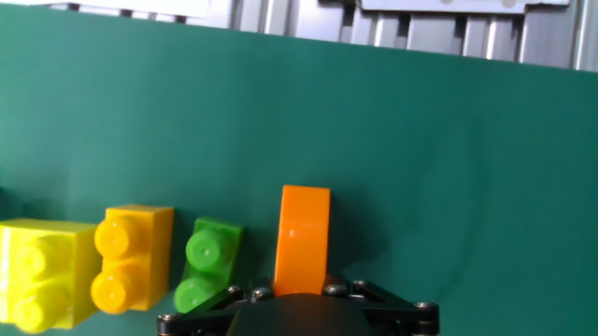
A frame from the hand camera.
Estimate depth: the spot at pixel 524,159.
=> approximately 30.0 cm
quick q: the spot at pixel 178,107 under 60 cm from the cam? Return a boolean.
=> true
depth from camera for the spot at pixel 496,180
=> approximately 30.1 cm
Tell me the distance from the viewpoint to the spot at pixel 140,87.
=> approximately 30.6 cm
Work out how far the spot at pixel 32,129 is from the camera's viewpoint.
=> approximately 31.0 cm
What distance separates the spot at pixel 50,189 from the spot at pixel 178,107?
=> approximately 11.2 cm
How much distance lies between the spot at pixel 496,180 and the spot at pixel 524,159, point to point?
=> approximately 2.5 cm
